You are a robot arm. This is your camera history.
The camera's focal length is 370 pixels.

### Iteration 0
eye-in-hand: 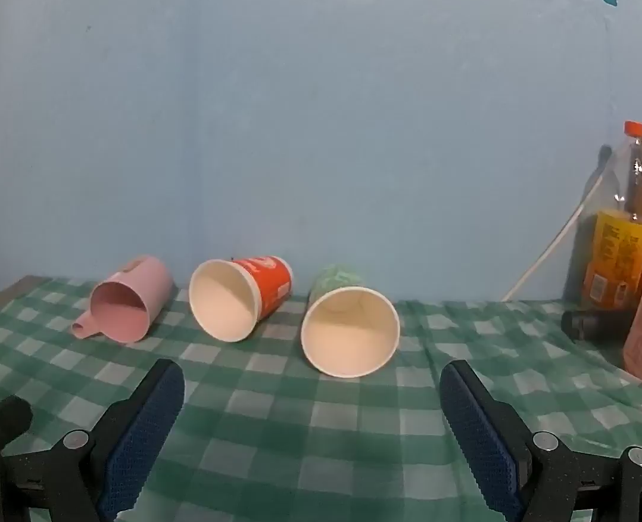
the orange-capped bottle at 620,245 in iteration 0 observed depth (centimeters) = 34.5
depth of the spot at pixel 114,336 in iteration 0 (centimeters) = 35.1

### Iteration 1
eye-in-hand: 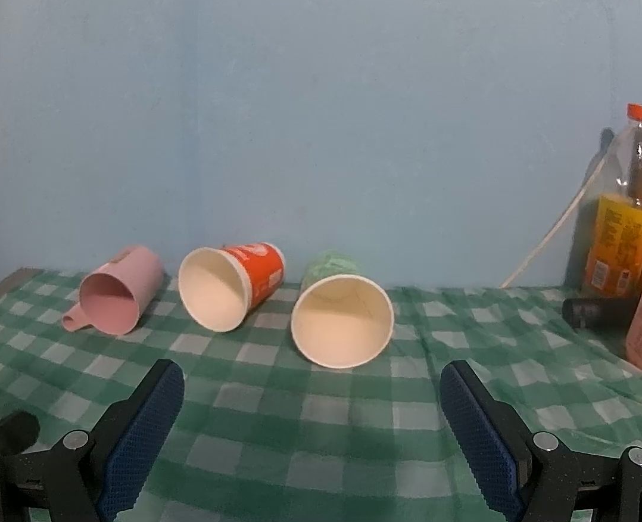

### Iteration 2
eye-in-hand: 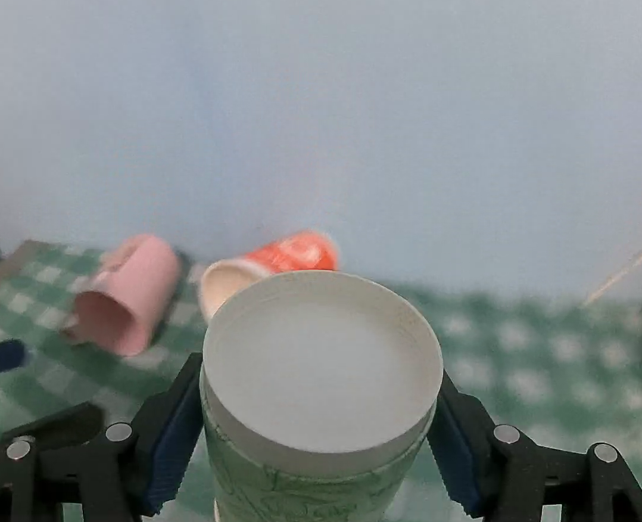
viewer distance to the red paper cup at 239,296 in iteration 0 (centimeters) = 40.9
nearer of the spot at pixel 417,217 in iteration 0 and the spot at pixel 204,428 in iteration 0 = spot at pixel 204,428 in iteration 0
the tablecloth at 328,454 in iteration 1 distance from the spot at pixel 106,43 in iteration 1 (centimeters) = 52.3
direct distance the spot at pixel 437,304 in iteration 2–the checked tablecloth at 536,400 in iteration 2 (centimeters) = 13.7
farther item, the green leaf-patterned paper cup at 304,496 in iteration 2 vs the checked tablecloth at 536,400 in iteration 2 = checked tablecloth
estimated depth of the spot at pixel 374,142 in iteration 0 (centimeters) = 41.1
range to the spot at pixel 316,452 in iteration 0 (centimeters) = 23.5
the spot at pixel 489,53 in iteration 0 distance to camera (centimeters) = 36.1
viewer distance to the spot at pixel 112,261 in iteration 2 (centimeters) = 27.8
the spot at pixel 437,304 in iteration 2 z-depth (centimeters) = 34.5
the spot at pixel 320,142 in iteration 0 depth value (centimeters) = 41.4
